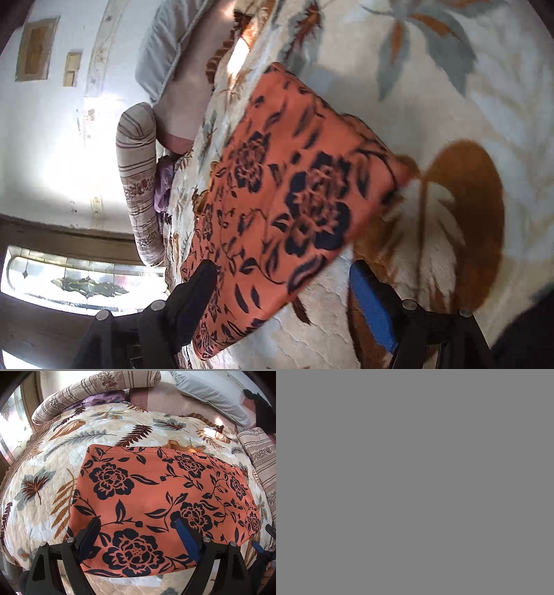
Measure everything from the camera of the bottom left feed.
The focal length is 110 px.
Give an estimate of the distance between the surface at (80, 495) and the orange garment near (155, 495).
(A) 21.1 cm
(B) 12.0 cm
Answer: (B) 12.0 cm
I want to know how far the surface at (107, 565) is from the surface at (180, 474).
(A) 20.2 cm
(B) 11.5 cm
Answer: (A) 20.2 cm
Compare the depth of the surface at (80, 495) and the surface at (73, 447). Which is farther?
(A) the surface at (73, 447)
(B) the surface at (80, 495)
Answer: (A) the surface at (73, 447)
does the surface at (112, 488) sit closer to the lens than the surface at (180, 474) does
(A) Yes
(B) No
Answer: (A) Yes
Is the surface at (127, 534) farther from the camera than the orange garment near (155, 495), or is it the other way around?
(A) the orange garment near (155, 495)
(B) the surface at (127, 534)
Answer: (A) the orange garment near (155, 495)
